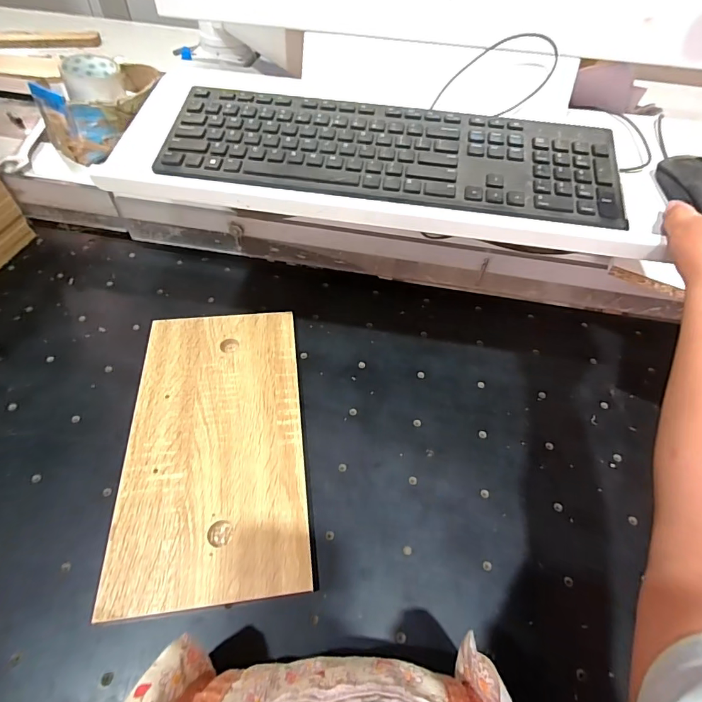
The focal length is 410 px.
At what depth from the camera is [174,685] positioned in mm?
265

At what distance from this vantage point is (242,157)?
39.8 centimetres

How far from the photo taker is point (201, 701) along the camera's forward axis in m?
0.271

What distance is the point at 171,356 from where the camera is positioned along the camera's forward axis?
0.553 meters

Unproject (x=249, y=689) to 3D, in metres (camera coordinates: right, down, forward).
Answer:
(-0.069, 0.229, 0.279)

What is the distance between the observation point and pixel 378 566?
1.392 feet

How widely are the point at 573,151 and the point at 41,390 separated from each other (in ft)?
2.232

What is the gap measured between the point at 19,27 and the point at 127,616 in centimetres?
137.3

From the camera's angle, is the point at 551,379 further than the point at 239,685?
Yes

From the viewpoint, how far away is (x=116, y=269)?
0.677 metres

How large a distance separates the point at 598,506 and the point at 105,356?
653 millimetres

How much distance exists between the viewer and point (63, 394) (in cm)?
53.0

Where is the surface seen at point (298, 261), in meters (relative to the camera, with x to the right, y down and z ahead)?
(-0.085, -0.143, 0.662)

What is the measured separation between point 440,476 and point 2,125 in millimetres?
933

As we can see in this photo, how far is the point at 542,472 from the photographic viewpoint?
0.493 meters

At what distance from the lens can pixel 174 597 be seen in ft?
1.263

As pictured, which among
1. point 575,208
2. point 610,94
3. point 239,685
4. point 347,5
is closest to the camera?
point 239,685

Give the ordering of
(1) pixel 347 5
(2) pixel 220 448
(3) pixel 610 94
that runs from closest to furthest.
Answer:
(2) pixel 220 448 → (1) pixel 347 5 → (3) pixel 610 94

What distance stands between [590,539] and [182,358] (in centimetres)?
53.3

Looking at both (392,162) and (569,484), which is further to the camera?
(569,484)

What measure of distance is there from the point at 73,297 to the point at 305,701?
2.076 ft

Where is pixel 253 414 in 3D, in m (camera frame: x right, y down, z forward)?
(-0.120, 0.079, 0.506)
